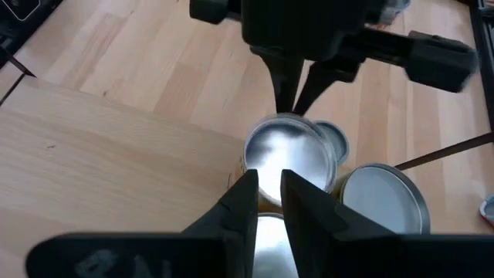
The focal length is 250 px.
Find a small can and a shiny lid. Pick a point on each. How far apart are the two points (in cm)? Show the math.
Small can: pixel (374, 190), depth: about 18.3 cm
Shiny lid: pixel (272, 236), depth: about 15.1 cm
Difference in the image plane: about 8.2 cm
Depth difference = 18.3 - 15.1 = 3.2 cm
Distance = sqrt(difference in the image plane^2 + depth difference^2) = sqrt(8.2^2 + 3.2^2) = 8.8 cm
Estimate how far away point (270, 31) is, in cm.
11.7
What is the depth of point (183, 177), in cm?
25.1
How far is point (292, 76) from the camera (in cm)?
18.6
